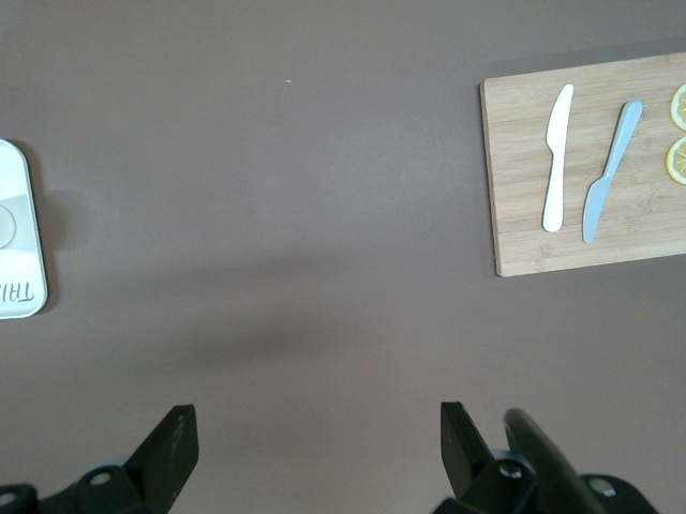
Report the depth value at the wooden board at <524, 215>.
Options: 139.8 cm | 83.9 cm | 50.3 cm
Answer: 50.3 cm
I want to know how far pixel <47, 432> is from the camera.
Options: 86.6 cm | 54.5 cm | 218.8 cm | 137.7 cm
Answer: 54.5 cm
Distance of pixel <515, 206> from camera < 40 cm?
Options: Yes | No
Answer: No
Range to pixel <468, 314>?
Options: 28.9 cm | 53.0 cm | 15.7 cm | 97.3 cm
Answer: 53.0 cm
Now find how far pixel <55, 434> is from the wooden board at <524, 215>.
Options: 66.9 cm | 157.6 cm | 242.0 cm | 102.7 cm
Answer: 66.9 cm
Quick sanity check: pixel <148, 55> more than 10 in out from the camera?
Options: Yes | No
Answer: Yes
